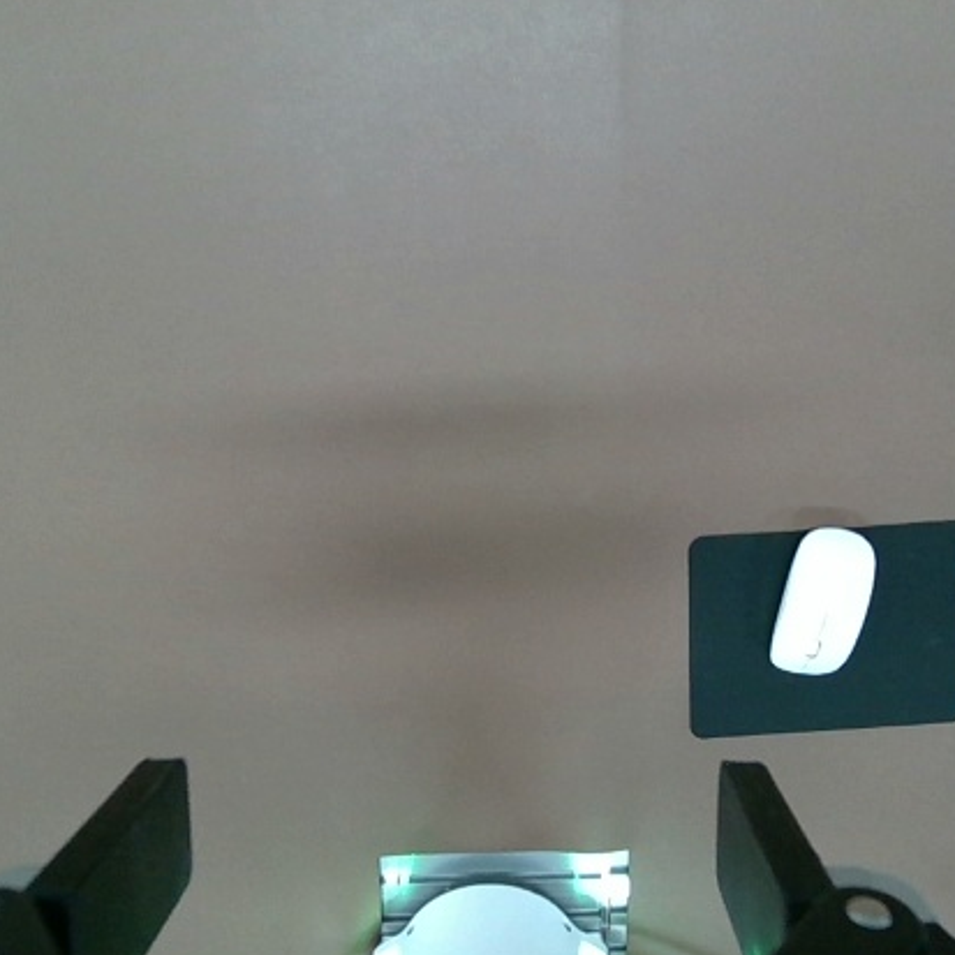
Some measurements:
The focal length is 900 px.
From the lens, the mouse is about 62 centimetres away.
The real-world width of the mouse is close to 6 centimetres.
